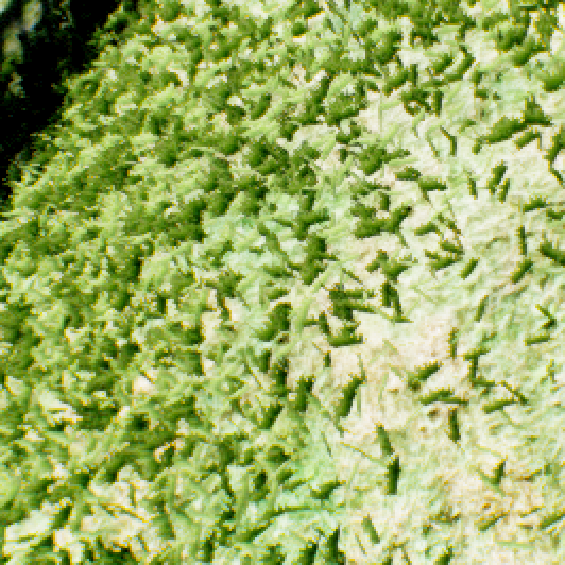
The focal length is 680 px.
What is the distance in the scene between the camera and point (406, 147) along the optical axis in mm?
2202

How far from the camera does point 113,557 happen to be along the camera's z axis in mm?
2226

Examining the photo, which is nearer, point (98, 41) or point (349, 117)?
point (349, 117)

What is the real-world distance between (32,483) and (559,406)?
169cm

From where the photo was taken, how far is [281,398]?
2.13m

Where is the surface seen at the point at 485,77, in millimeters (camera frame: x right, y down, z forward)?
(680, -687, 2135)

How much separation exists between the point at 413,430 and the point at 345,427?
21 cm

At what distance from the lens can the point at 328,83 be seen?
7.88ft

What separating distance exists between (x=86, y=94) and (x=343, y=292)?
61.5 inches

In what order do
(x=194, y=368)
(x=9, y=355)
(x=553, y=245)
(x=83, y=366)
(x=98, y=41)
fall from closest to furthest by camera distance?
(x=553, y=245)
(x=194, y=368)
(x=83, y=366)
(x=9, y=355)
(x=98, y=41)

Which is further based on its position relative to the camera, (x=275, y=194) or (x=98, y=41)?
(x=98, y=41)

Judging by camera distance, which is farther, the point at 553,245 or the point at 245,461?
the point at 245,461

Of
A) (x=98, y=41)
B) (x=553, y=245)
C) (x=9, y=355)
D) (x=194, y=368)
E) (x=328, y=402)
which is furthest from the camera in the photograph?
(x=98, y=41)

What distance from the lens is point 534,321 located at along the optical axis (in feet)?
6.16

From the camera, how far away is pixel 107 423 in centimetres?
240

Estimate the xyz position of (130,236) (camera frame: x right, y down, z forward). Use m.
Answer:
(-0.54, -0.19, 2.54)

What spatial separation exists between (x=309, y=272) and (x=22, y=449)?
1187mm

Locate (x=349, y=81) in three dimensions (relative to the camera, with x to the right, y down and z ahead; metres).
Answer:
(0.24, -0.72, 2.33)

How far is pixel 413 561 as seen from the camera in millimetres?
1882

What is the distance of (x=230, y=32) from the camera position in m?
2.67

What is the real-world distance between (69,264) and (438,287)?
1464mm

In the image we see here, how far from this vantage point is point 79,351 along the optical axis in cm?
247

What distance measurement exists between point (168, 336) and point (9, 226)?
3.46 ft
